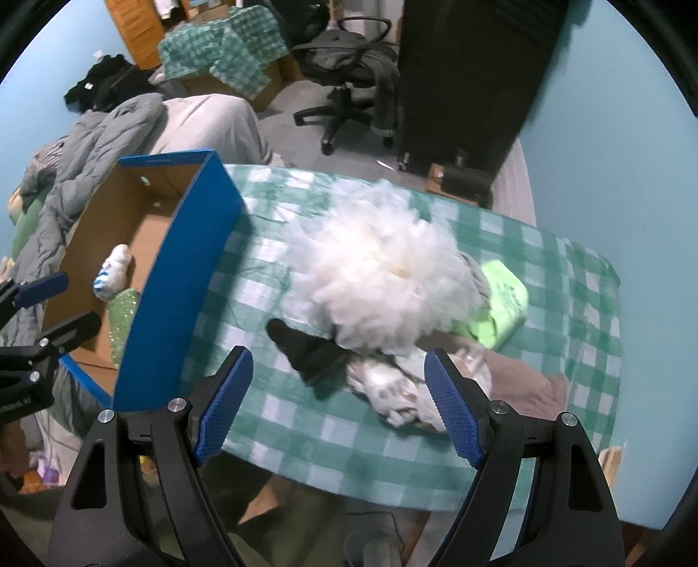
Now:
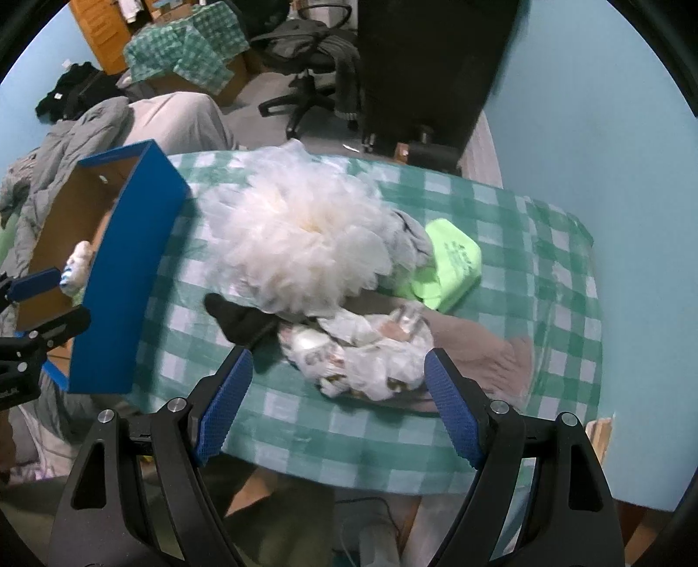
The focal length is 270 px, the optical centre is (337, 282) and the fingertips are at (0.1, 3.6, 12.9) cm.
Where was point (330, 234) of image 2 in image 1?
[419, 282]
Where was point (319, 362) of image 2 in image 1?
[392, 396]
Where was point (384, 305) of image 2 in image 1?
[448, 343]
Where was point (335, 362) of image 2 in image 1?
[407, 396]
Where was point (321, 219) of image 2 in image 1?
[412, 267]
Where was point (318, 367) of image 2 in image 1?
[390, 400]
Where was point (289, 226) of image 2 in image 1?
[383, 271]
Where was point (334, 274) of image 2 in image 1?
[420, 319]
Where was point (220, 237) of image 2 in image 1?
[304, 272]
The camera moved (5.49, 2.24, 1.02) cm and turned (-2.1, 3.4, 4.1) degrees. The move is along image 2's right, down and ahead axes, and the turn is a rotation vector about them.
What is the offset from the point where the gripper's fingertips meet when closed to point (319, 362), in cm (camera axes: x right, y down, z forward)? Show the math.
In image 1: (392, 396)
Lens distortion: too large to triangulate
Depth ~ 20.8 cm
Right of the camera ~ -1.5 cm
Down from the camera ~ 6.3 cm
From the fingertips = (right, down, depth) - fingertips = (-1.5, 6.3, 20.8) - (0.1, 3.6, 12.9) = (-1.6, 2.7, 7.9) cm
Between the fingers? no
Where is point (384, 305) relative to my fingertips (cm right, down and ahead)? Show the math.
In image 1: (448, 343)
Lens distortion: too large to triangulate
Depth ~ 24.7 cm
Right of the camera = (x - centre x) * depth / focal length = (384 - 337) * 24.7 / 270 = 4.3 cm
Down from the camera = (y - centre y) * depth / focal length = (305 - 282) * 24.7 / 270 = 2.1 cm
From the fingertips = (right, down, depth) - fingertips = (4.3, 2.1, 24.7) - (0.1, 3.6, 12.9) = (4.2, -1.5, 11.8) cm
Between the fingers? no
